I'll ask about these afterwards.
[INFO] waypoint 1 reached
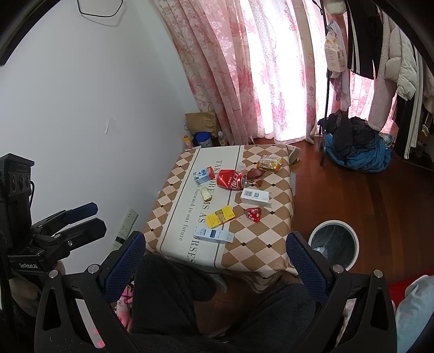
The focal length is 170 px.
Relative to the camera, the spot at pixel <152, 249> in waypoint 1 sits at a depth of 597 mm.
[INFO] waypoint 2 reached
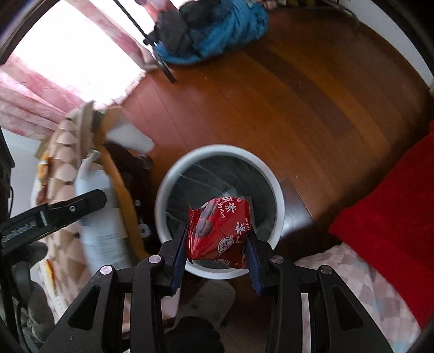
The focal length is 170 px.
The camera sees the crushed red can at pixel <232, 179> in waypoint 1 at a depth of 628 mm.
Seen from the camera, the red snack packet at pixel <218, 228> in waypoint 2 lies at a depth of 98 mm.
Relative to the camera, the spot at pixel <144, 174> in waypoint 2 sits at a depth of 678 mm.
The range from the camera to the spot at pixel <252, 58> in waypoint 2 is 621 mm.
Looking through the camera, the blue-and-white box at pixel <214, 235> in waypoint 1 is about 523 mm away.
